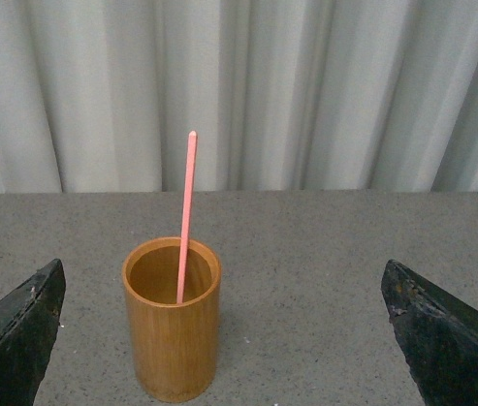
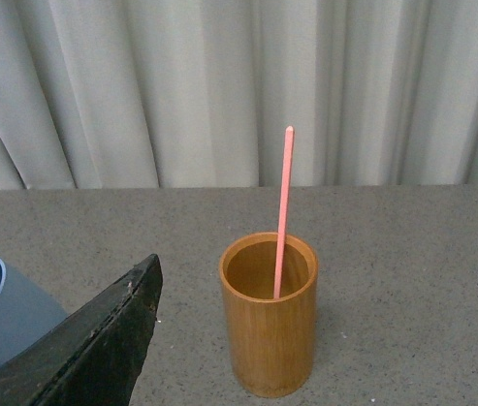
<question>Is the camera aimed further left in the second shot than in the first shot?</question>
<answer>yes</answer>
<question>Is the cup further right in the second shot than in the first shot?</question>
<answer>yes</answer>
